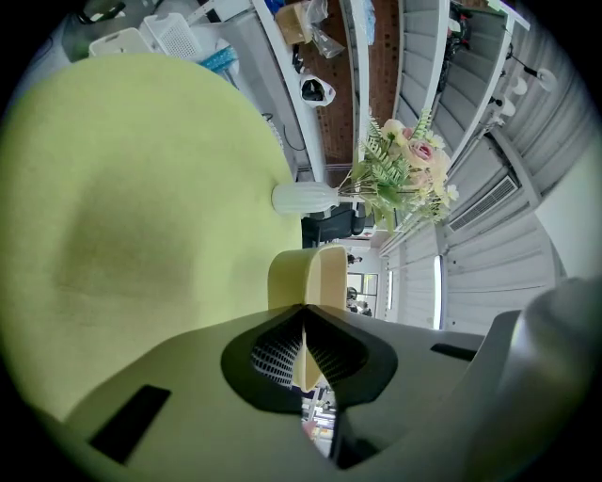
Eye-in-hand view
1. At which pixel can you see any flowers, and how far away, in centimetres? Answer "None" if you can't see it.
[400, 173], 15.3 cm
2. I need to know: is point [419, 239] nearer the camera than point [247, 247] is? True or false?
false
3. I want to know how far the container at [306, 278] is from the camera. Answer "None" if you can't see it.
about 11.4 cm
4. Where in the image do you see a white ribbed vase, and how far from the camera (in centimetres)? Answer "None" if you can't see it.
[304, 198], 26.6 cm
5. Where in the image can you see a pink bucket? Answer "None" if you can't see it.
None
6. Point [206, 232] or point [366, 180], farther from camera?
point [366, 180]
